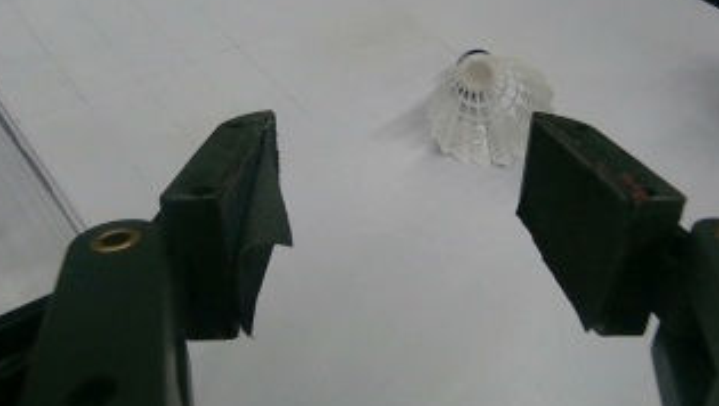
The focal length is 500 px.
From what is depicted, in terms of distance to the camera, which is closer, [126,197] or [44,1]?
[126,197]

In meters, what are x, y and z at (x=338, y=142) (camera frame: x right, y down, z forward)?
(-0.011, -0.032, 0.262)

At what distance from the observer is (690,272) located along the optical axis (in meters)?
0.071

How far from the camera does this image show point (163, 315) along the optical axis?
63 mm

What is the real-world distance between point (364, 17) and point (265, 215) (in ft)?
0.904

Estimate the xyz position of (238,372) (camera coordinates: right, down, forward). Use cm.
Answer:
(-4.4, 6.2, 18.4)

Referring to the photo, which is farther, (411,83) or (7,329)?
(411,83)

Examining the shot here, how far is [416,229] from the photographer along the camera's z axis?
0.236 meters

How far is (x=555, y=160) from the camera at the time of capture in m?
0.095

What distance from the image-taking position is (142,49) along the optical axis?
283mm

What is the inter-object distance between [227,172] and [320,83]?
214mm

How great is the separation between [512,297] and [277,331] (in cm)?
10.3

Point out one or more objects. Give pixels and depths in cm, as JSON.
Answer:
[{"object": "shuttlecock", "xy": [487, 106], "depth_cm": 29.1}]

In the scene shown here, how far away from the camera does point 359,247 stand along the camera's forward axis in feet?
0.738

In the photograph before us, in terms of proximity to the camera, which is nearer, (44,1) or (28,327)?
(28,327)

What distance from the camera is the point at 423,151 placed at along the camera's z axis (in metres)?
0.268

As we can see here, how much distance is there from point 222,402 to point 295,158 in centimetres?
11.9

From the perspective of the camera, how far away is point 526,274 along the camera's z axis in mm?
229
